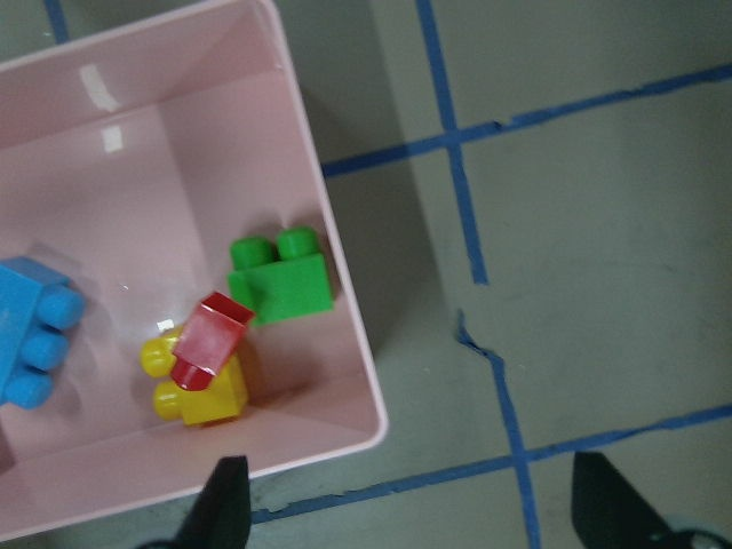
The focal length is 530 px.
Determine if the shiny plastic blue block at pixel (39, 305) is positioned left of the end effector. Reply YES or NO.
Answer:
YES.
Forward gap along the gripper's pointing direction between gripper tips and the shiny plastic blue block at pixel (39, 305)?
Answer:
189 millimetres.
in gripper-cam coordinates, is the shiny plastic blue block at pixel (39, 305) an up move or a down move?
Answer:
Up.
